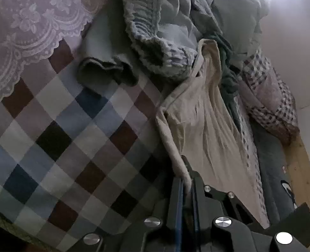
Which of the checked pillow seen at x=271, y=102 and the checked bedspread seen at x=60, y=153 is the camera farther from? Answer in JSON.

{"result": "checked pillow"}

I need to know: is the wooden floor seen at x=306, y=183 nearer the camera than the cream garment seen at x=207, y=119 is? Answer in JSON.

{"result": false}

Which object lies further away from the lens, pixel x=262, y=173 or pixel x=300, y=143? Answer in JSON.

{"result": "pixel x=300, y=143"}

